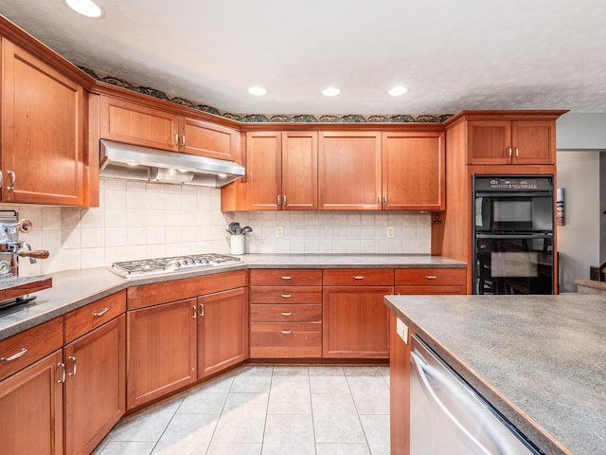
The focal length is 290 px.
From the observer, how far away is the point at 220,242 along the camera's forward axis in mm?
2979

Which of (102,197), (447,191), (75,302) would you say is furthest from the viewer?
(447,191)

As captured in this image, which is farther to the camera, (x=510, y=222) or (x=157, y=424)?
(x=510, y=222)

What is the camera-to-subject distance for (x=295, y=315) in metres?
2.46

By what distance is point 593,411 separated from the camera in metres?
0.53

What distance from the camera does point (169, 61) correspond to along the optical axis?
1974 mm

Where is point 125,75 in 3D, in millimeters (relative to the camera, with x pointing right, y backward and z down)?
(-1316, -2176, -1126)

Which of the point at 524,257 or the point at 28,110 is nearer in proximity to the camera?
the point at 28,110

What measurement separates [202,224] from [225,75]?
1.35m

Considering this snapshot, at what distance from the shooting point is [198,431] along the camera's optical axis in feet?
5.67

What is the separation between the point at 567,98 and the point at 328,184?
220cm

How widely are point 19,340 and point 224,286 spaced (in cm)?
128

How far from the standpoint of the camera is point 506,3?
1459 millimetres

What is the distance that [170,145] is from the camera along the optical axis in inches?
87.7

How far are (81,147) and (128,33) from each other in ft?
2.40

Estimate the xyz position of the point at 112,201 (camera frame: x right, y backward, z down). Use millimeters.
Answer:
(-1471, -2264, -201)

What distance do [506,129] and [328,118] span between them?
1.56 metres

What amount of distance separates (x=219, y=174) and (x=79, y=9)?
1308 mm

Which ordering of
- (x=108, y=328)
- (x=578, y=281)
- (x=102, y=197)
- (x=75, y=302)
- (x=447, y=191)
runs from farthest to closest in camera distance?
(x=578, y=281)
(x=447, y=191)
(x=102, y=197)
(x=108, y=328)
(x=75, y=302)

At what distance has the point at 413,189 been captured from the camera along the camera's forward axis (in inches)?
109

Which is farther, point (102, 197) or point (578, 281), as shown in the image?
point (578, 281)

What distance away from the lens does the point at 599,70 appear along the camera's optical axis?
2.10m

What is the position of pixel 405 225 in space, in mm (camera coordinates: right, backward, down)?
(1086, -3104, -25)
